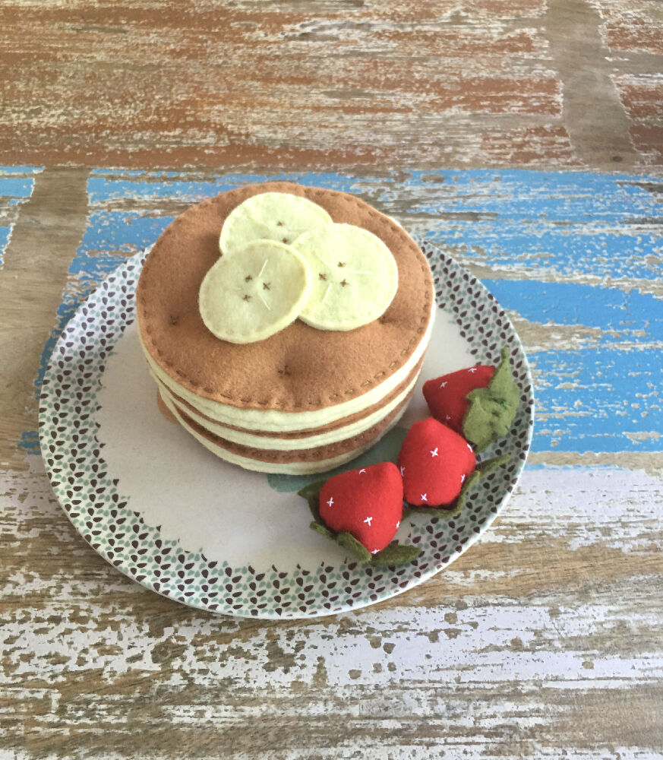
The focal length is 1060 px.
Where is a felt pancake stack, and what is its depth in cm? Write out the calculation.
Position in the image: (285, 324)
Edge pixels: (141, 273), (417, 372)
Size in the image = sqrt((417 - 141)^2 + (372 - 273)^2) = 293 px
True size: about 11.6 cm
Depth = focal length * true size / size in the image = 1060 * 11.6 / 293 = 42.0 cm
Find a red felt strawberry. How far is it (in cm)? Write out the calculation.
Position in the image: (364, 504)
Edge pixels: (320, 509), (402, 500)
Size in the image = sqrt((402 - 320)^2 + (509 - 500)^2) = 82 px
True size: about 3.2 cm
Depth = focal length * true size / size in the image = 1060 * 3.2 / 82 = 41.4 cm
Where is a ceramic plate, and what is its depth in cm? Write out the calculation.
Position in the image: (233, 505)
Edge pixels: (47, 467), (522, 467)
Size in the image = 522 - 47 = 475 px
True size: about 20.0 cm
Depth = focal length * true size / size in the image = 1060 * 20.0 / 475 = 44.6 cm
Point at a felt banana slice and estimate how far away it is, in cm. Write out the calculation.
Position in the image: (254, 292)
Edge pixels: (204, 322), (304, 260)
Size in the image = sqrt((304 - 204)^2 + (322 - 260)^2) = 118 px
True size: about 4.6 cm
Depth = focal length * true size / size in the image = 1060 * 4.6 / 118 = 41.3 cm
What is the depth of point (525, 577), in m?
0.442
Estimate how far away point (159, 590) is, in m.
0.417
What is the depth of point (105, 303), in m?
0.500
